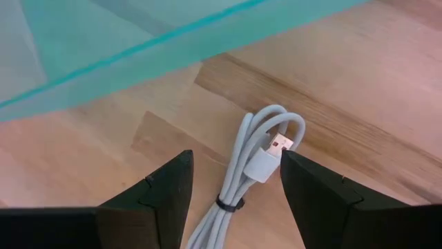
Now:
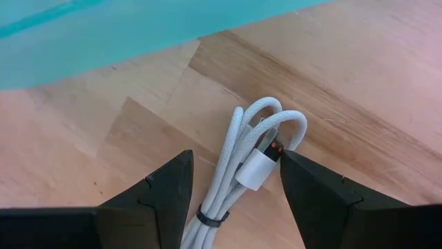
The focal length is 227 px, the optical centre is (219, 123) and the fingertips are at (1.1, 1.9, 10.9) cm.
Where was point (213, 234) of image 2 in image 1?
[228, 218]
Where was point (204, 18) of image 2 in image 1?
[205, 44]
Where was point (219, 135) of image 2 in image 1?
[224, 138]
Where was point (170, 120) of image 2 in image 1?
[183, 127]
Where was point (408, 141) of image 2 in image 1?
[382, 135]
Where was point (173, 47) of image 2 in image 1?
[180, 68]
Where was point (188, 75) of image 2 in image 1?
[194, 90]
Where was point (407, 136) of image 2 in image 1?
[380, 131]
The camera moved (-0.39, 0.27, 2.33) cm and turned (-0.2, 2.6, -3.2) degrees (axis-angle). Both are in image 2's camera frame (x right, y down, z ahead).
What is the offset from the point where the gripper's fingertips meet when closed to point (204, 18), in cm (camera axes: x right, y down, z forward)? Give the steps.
In image 1: (205, 44)
Lens distortion: small
Corrected for the turn = (205, 44) rotated by (0.2, -2.6, 3.2) degrees = (199, 42)
Disparity in y = 42 − 18 = 24 px
Pixels from centre = 42 − 123 = -81 px
Depth = (focal length × move down − pixels from centre × move ahead) / disparity = (227 × 0.27 − (-81) × 2.33) / 24 = (61.29 − (-188.73)) / 24 = 250.02 / 24 = 10.4 cm
Right of the camera = (x − centre x) × depth / focal length = (204 − 219) × 10.4 / 227 = -0.7 cm
Down from the camera = (y − centre y) × depth / focal length = (18 − 123) × 10.4 / 227 = -4.8 cm
From the fingertips = (right, down, depth) − fingertips = (-0.7, -4.8, 10.4) − (1.1, 1.9, 10.9) = (-1.8, -6.7, -0.5) cm
Between the fingers? no
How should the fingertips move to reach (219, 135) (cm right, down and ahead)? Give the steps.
In image 1: (224, 138)
Lens distortion: small
Corrected for the turn = (224, 138) rotated by (0.2, -2.6, 3.2) degrees = (213, 137)
Disparity in x = 213 − 219 = -6 px, too small to triangulate
Estimated depth ≈ 11.6 cm
Right of the camera = (x − centre x) × depth / focal length = (219 − 219) × 11.6 / 227 = 0.0 cm
Down from the camera = (y − centre y) × depth / focal length = (135 − 123) × 11.6 / 227 = 0.6 cm
From the fingertips = (right, down, depth) − fingertips = (0.0, 0.6, 11.6) − (1.1, 1.9, 10.9) = (-1.1, -1.3, 0.7) cm
Between the fingers? maybe
